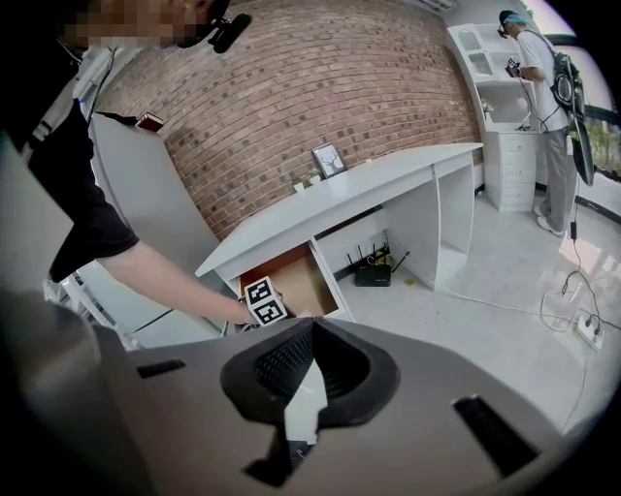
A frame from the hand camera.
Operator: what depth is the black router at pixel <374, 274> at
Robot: ~1.004 m
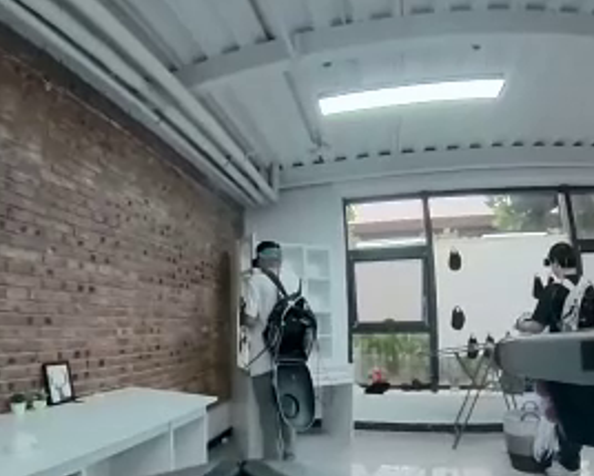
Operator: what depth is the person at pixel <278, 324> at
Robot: ~2.049 m
